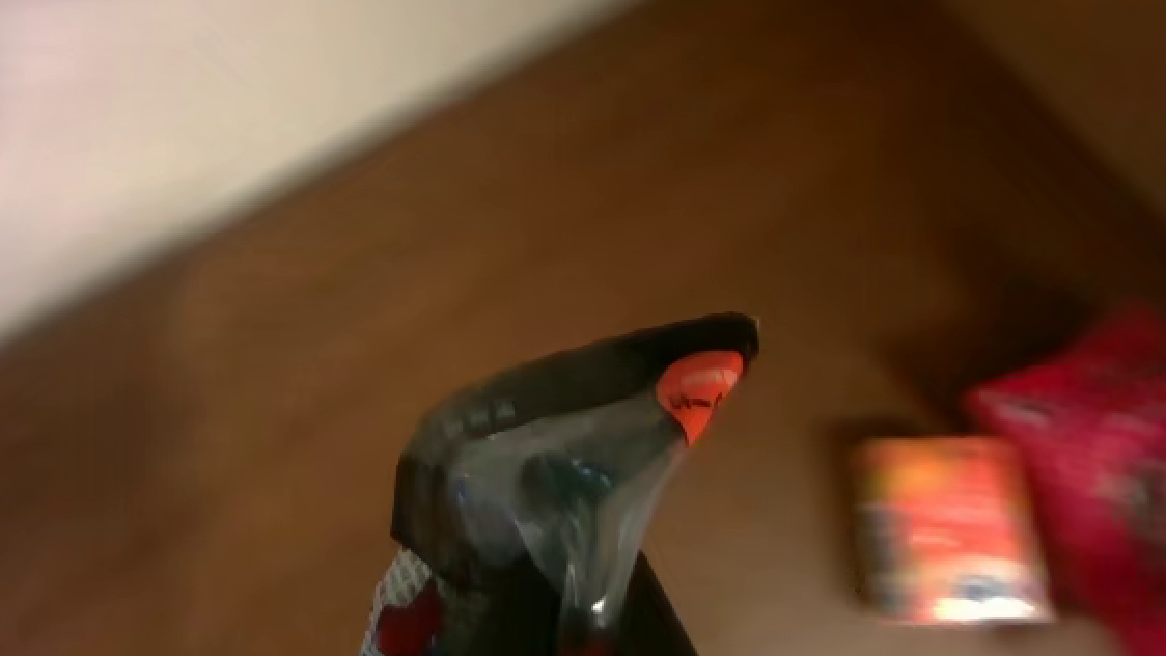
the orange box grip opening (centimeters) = 7.6
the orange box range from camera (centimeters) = 27.6
